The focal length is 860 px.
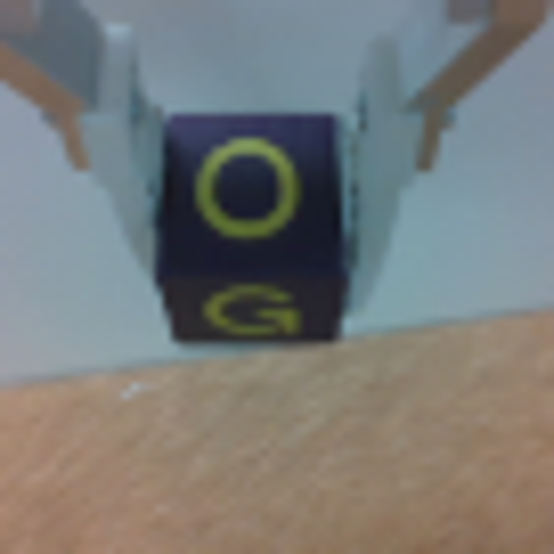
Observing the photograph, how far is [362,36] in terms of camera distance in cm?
36.2

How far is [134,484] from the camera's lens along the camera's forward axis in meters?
0.40

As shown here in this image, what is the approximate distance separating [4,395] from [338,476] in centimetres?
16.8

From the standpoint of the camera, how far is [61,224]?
385mm

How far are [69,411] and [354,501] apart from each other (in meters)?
0.14

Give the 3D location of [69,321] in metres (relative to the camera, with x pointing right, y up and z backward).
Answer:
(-0.100, -0.022, -0.417)

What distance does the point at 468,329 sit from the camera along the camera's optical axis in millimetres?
428

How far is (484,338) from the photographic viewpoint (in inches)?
16.74

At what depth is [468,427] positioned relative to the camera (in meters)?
0.40

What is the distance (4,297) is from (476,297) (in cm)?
23.4

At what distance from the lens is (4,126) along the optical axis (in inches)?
14.02

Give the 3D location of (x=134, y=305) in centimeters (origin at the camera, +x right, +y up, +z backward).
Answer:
(-6.9, -1.4, -41.5)

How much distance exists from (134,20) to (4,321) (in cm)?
15.8

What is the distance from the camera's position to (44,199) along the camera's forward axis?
37.7 cm

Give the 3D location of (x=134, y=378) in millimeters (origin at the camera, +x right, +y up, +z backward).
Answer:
(-70, -50, -425)

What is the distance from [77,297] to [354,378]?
5.46 inches

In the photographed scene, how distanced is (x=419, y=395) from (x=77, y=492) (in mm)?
167

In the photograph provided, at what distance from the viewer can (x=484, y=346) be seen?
423 millimetres
